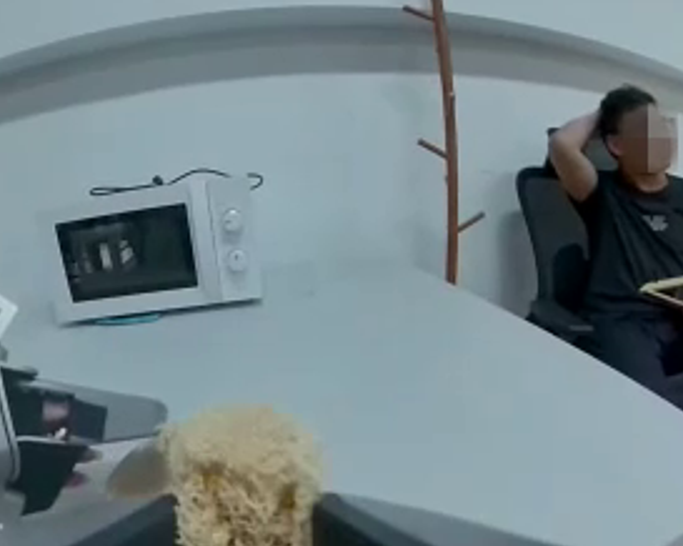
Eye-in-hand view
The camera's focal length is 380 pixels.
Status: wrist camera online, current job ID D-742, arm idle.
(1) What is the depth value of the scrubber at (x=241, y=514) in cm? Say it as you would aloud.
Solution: nine centimetres
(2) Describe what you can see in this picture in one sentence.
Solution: A gripper is near a pale yellow, fibrous block over a light table with a white microwave on it, while a person in dark clothes sits in a black office chair near a brown coat stand.
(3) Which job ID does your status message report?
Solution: Job ID D-742
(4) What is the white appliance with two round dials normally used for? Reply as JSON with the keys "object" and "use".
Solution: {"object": "microwave oven", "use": "heating or cooking food"}
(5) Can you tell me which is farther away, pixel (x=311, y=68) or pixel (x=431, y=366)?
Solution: pixel (x=311, y=68)
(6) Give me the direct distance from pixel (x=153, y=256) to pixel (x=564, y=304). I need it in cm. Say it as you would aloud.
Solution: one hundred twenty-six centimetres
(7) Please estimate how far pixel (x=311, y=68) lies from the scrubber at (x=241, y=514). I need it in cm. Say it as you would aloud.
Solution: one hundred twenty-six centimetres
